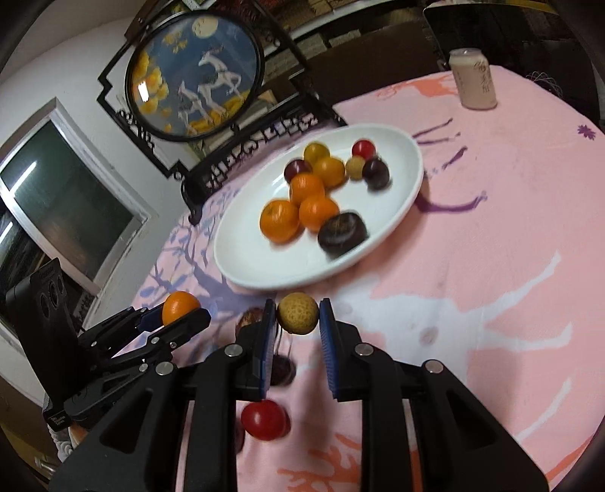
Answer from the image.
Quick one: point [417, 120] or point [129, 142], which is farther out from the camera? -> Point [129, 142].
So how far away from us is point [260, 394] in this picture? -> Around 2.5 inches.
Using depth, how far is point [129, 142] from point [234, 290]? -> Around 54.8 inches.
From where this photo was taken, how far away is point [416, 113]? -> Around 11.4 inches.
